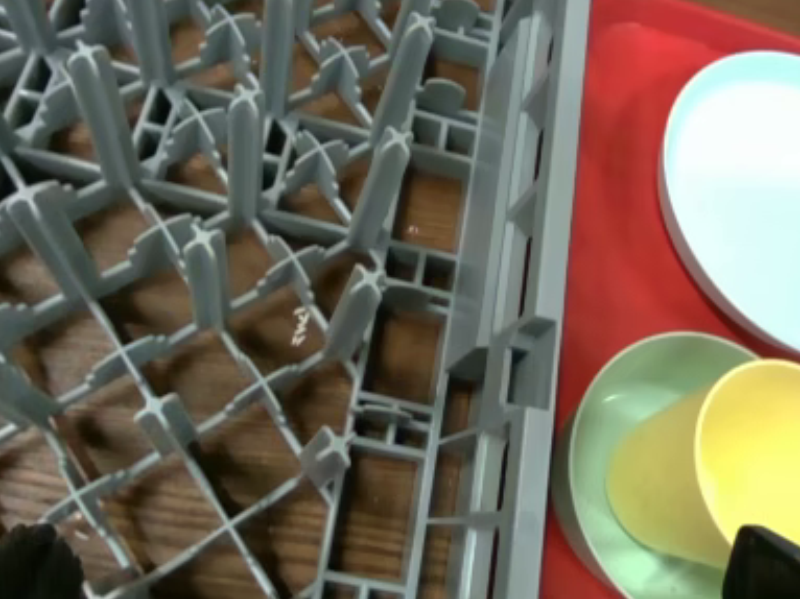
Question: Which way is the cup, left or right of the gripper jaws?
Answer: Right

Question: Work out how far left or right the green bowl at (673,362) is from the claw.
Answer: 4.7 inches right

Question: Which vertical adjustment, up or down in the camera picture, aims the jaws straight at the grey rack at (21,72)?
Answer: Up

Question: Still short of the green bowl after the jaws advance 9 inches straight ahead?
Answer: Nope

